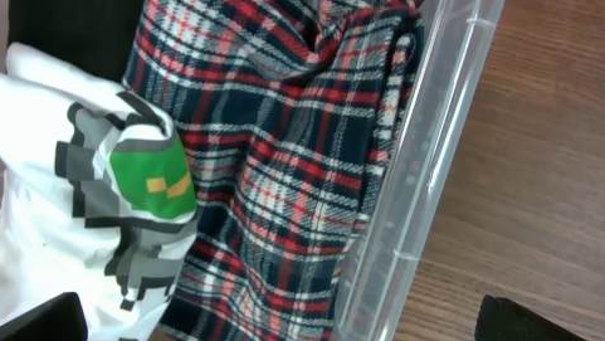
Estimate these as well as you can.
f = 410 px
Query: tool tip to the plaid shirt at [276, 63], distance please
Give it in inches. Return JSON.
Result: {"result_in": 5.3}
